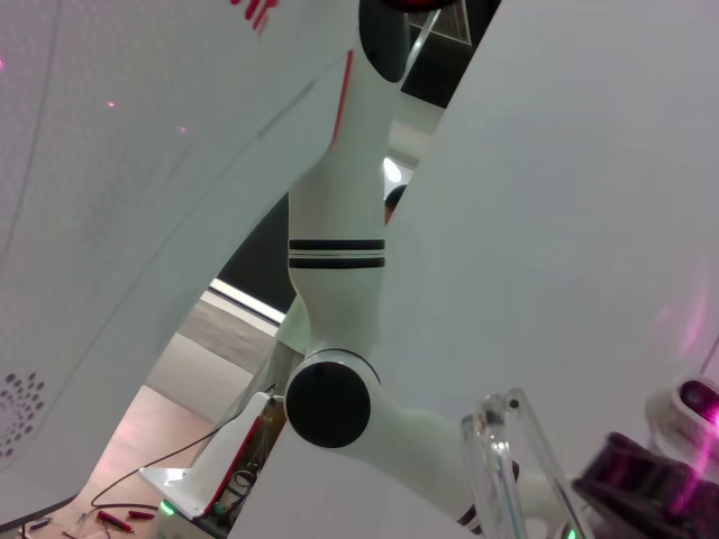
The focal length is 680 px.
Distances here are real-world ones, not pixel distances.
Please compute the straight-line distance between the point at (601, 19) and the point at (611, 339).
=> My estimate is 37 centimeters.
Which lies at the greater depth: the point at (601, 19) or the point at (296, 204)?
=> The point at (601, 19), I'd say.
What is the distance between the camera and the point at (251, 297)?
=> The depth is 339 centimeters.
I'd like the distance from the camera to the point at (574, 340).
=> I'd estimate 74 centimeters.
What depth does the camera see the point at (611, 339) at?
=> Its depth is about 73 centimeters.
